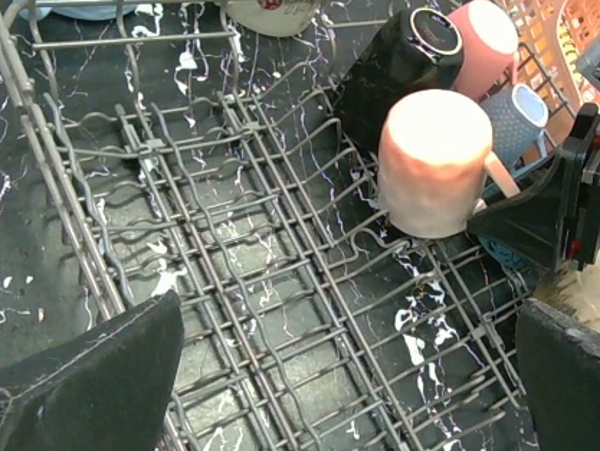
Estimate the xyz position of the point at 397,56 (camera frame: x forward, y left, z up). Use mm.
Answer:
(430, -75, 129)

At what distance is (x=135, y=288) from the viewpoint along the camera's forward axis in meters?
0.385

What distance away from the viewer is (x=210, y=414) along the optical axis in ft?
1.196

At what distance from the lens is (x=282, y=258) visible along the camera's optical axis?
16.91 inches

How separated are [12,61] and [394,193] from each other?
0.262 m

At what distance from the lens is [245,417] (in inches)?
14.63

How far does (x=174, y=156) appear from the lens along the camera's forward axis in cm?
44.3

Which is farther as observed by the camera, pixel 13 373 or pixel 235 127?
pixel 235 127

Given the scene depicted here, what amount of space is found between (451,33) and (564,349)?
0.384 metres

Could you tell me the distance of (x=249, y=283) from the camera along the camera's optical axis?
1.333ft

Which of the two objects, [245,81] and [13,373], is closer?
[13,373]

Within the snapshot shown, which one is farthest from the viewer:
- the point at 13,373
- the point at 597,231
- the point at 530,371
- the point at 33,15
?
the point at 33,15

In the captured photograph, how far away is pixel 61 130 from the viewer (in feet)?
1.233

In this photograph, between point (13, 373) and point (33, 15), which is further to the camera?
point (33, 15)

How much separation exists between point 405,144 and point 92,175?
22.2cm

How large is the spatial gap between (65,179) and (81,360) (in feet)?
0.718

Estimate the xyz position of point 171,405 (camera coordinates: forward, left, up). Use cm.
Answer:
(35.2, 7.8, -11.1)

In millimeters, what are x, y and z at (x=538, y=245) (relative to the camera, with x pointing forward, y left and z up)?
(395, -173, -15)

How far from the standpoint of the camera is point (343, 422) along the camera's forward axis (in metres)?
0.386

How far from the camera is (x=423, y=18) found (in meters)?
0.436

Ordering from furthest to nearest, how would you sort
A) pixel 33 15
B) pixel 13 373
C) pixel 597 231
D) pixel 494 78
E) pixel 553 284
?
pixel 494 78
pixel 553 284
pixel 33 15
pixel 597 231
pixel 13 373

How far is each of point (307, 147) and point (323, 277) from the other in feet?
0.396

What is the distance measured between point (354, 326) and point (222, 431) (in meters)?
0.121
